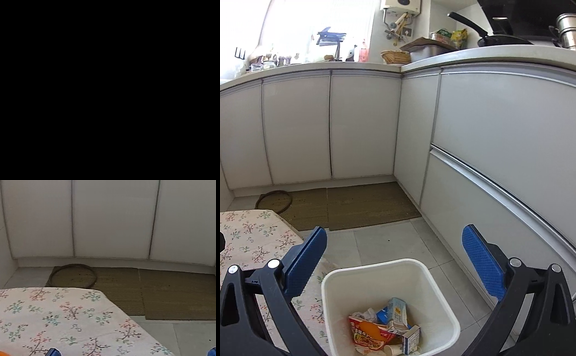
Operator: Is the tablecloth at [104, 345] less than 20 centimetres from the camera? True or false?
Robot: False.
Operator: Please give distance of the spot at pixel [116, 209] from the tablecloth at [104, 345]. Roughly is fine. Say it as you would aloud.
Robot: Sixty-nine centimetres.
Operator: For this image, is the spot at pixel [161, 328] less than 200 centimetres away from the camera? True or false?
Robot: True.
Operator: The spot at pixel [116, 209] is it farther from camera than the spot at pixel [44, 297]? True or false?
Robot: True.
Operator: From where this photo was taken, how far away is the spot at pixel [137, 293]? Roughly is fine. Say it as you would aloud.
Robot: Ninety-one centimetres.
